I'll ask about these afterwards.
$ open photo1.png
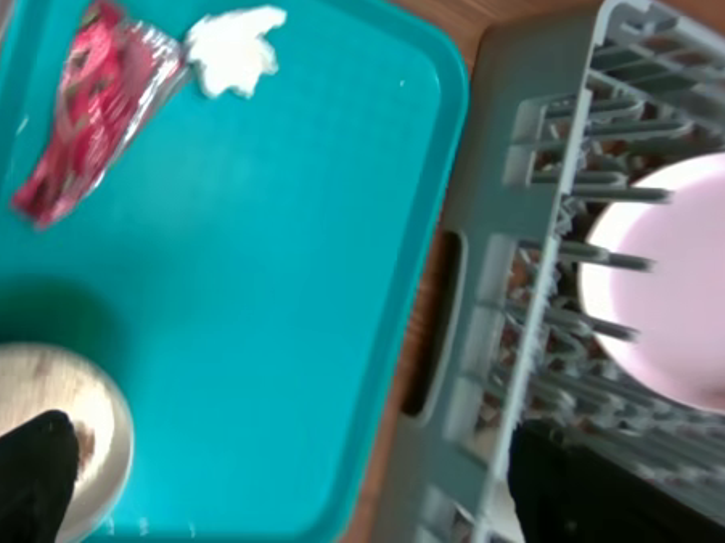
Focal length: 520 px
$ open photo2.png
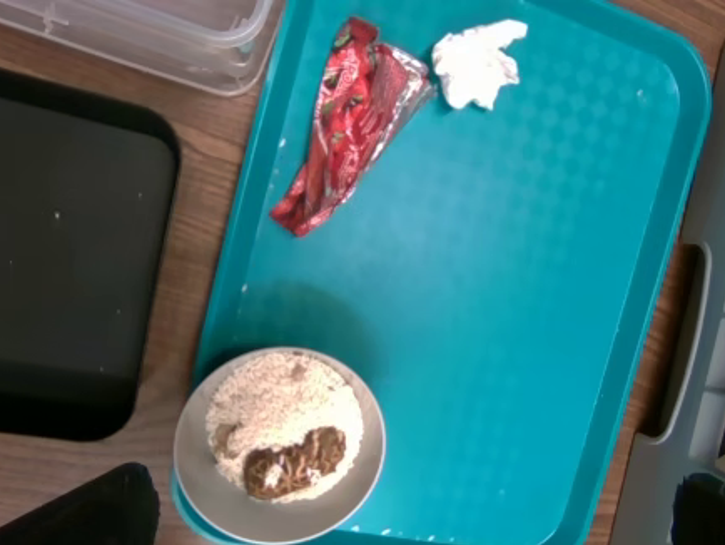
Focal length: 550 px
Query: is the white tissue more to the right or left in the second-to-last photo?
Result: left
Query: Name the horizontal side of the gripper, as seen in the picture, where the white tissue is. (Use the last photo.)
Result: right
